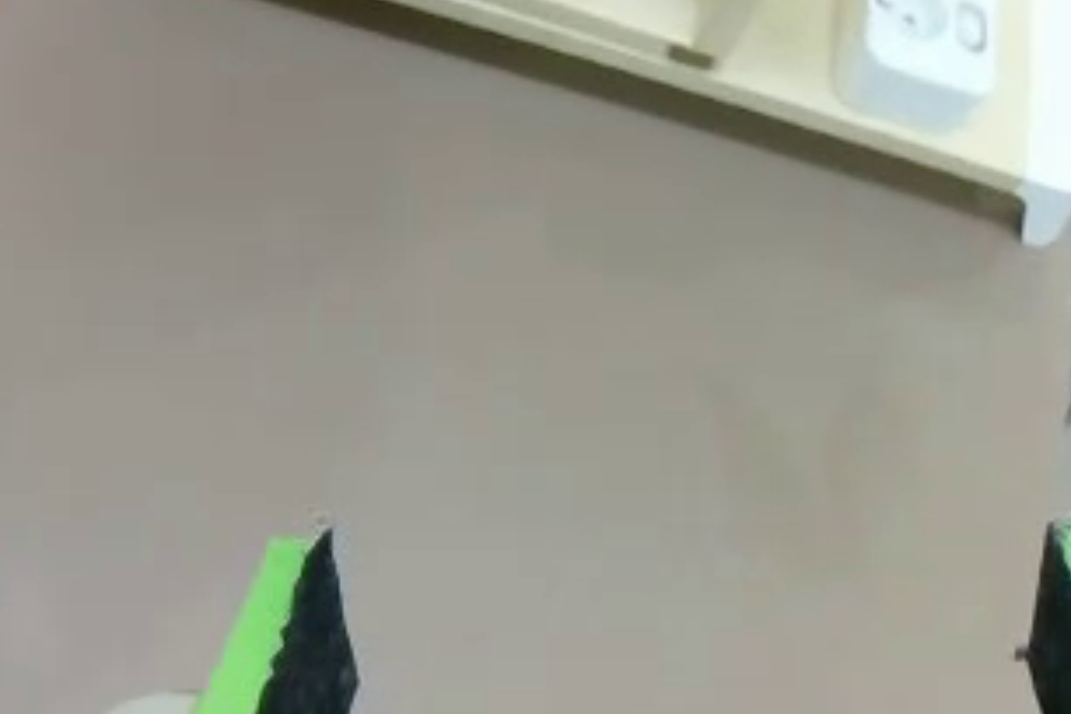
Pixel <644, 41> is 6.0 cm above the table.
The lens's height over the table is 53.6 cm.
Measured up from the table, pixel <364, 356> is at 0.0 cm.
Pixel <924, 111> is 6.4 cm above the table.
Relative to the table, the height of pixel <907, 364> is 0.0 cm.
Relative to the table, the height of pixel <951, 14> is 8.9 cm.
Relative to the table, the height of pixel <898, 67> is 8.9 cm.
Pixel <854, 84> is 6.4 cm above the table.
